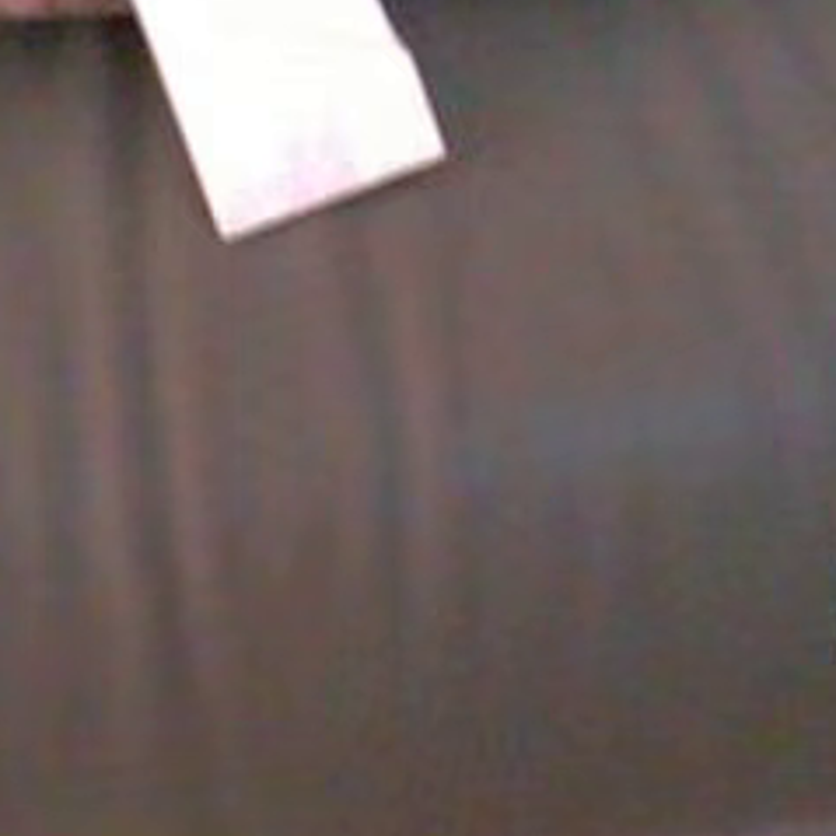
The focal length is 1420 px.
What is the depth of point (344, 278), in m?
0.275
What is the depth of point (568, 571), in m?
0.275
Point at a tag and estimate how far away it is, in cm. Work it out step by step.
Position in the image: (281, 103)
Edge pixels: (169, 97), (385, 16)
Size in pixels = sqrt((385 - 169)**2 + (97 - 16)**2) = 231 px
True size ~ 4.6 cm
Depth = focal length * true size / size in pixels = 1420 * 4.6 / 231 = 28.3 cm
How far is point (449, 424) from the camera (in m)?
0.270
